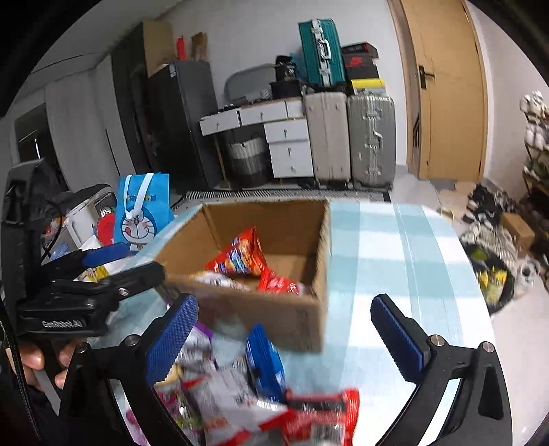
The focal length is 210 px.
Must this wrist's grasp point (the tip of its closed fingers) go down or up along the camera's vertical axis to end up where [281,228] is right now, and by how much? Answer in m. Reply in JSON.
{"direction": "up", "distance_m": 0.051}

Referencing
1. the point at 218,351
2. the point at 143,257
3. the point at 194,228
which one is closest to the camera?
the point at 218,351

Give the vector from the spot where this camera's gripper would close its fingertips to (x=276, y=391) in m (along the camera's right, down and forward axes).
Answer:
(-0.008, 0.096, 0.018)

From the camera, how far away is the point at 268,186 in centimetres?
210.7

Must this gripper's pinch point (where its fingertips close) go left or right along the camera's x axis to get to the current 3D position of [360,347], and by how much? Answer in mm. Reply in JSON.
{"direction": "right", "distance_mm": 91}

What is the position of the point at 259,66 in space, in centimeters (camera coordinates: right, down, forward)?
(-24.8, -175.2, 162.7)

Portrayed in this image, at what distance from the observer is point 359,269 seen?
326 mm

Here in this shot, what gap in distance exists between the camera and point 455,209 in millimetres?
1279

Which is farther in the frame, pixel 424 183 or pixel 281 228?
pixel 424 183

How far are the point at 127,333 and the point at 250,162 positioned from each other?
6.260ft

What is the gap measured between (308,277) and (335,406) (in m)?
0.197

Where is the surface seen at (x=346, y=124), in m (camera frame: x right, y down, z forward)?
(0.493, -0.900, 1.453)

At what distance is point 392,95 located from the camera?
1.513 meters

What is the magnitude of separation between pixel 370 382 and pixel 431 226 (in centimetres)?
35.4

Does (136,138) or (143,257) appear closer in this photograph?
(143,257)

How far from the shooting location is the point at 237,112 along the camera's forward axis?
1.666 meters

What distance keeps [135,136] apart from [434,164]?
3663 millimetres

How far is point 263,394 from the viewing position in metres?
0.147

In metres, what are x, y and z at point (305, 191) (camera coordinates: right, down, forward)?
(0.191, -0.410, 1.865)

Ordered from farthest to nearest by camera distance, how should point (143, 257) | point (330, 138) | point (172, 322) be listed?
point (330, 138) > point (143, 257) > point (172, 322)

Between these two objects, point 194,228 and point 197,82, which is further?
point 197,82

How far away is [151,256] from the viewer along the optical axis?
45.6 cm

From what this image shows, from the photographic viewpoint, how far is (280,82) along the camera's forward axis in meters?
1.459

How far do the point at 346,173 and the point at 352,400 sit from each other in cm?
178.8

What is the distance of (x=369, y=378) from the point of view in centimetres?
18.2

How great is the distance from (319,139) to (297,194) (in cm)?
53.5

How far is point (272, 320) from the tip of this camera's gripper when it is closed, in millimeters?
70
